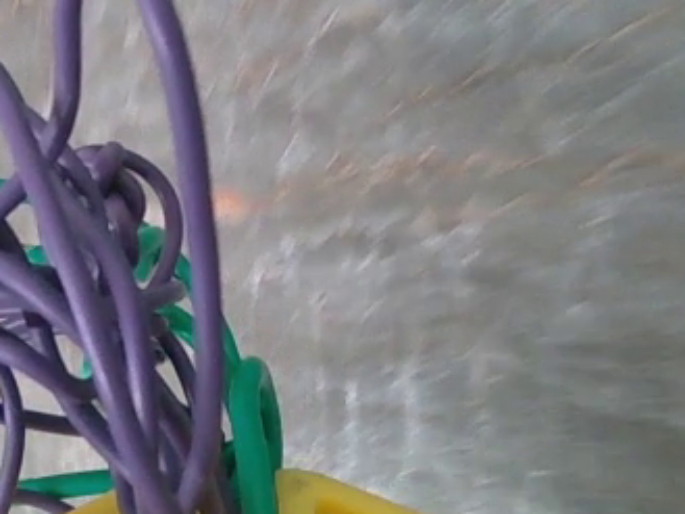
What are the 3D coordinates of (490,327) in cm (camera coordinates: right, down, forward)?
(2.7, 1.3, 15.7)

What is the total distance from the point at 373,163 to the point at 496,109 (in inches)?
1.12

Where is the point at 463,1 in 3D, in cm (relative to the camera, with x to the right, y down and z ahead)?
(2.5, -5.4, 17.1)

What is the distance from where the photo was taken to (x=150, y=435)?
0.065 metres

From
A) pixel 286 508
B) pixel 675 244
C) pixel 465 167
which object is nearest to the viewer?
pixel 286 508

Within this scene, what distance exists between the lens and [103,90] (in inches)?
9.06

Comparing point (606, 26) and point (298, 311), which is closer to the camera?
point (606, 26)

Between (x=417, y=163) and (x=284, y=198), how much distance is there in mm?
34

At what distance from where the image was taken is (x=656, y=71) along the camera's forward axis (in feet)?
0.486

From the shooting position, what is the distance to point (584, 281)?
0.149 meters

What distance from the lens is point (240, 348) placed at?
0.187m

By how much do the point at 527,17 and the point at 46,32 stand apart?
16.0 centimetres

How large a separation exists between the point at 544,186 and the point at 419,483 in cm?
6.1

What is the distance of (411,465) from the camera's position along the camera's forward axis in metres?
0.160

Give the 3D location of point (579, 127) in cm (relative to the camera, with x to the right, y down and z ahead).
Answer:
(4.3, -2.4, 15.4)

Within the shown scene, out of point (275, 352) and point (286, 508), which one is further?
point (275, 352)

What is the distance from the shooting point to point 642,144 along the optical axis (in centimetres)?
14.7

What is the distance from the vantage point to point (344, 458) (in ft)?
0.552

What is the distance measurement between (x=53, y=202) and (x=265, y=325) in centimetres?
12.1

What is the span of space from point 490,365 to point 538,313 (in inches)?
0.51

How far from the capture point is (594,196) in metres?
0.150

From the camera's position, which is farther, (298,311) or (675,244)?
(298,311)

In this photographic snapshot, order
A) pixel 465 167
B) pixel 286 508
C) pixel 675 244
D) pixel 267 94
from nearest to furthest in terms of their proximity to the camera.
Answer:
1. pixel 286 508
2. pixel 675 244
3. pixel 465 167
4. pixel 267 94
